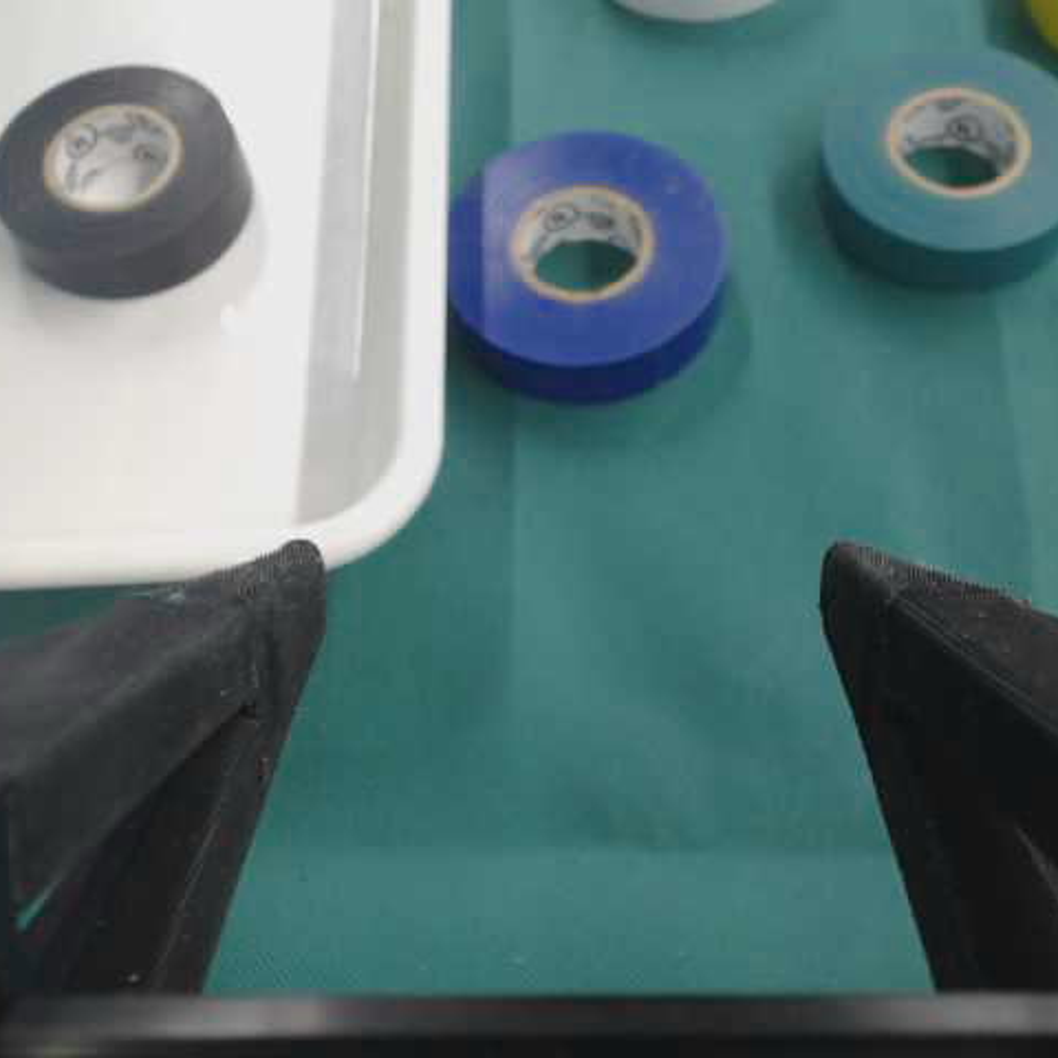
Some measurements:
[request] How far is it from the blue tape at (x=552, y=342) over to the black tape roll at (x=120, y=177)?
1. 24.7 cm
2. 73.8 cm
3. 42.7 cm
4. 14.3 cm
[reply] 4
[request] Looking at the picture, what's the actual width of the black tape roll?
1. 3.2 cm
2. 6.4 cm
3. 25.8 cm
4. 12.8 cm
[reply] 2
